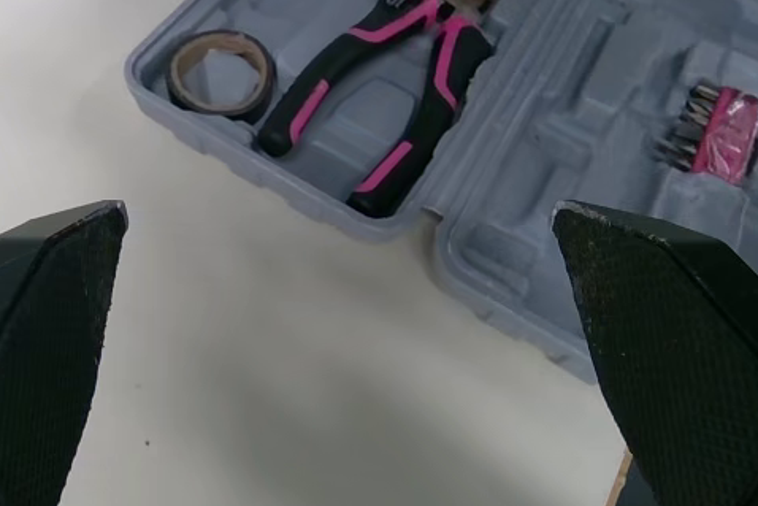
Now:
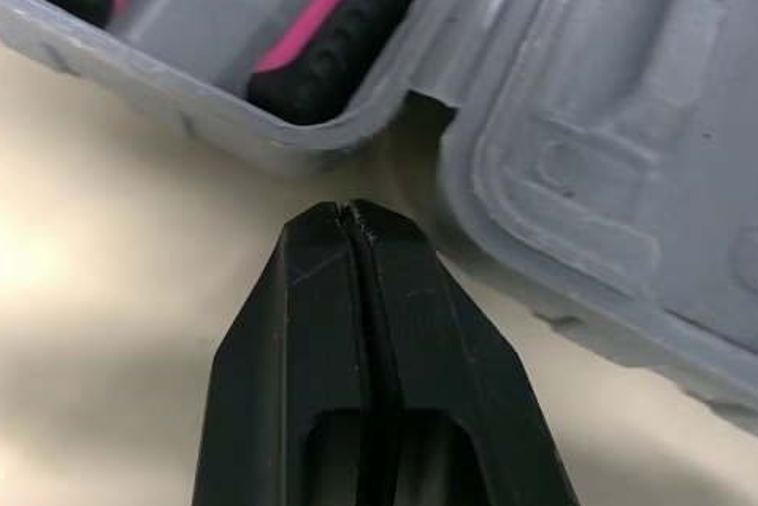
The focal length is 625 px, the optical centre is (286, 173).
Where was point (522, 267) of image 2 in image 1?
[465, 283]
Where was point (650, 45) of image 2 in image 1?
[542, 192]
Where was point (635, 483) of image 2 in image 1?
[520, 394]
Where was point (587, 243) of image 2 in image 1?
[494, 276]
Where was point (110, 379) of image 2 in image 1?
[279, 328]
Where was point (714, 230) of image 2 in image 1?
[566, 283]
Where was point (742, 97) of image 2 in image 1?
hidden
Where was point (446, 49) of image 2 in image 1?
[440, 189]
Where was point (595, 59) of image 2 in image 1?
[513, 198]
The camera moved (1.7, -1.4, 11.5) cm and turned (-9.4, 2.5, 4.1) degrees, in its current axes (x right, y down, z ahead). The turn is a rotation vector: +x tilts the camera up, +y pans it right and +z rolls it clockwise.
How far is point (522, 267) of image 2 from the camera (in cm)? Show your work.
In image 1: (465, 283)
Lens distortion: small
Without the rotation = (465, 283) rotated by (9.4, -2.5, -4.1) degrees = (437, 167)
Parallax in y = 167 − 267 = -100 px
Pixels from centre = 167 − 173 = -6 px
Depth = (focal length × move down − pixels from centre × move ahead) / parallax = (625 × (-1.4) − (-6) × 11.5) / (-100) = (-875 − (-69)) / (-100) = -806 / (-100) = 8.1 cm
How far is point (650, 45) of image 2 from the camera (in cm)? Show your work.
In image 1: (542, 192)
Lens distortion: small
Without the rotation = (542, 192) rotated by (9.4, -2.5, -4.1) degrees = (510, 72)
Parallax in x = 510 − 650 = -140 px
Pixels from centre = 510 − 286 = 224 px
Depth = (focal length × move right − pixels from centre × move ahead) / parallax = (625 × 1.7 − 224 × 11.5) / (-140) = (1062.5 − 2576) / (-140) = -1513.5 / (-140) = 10.8 cm
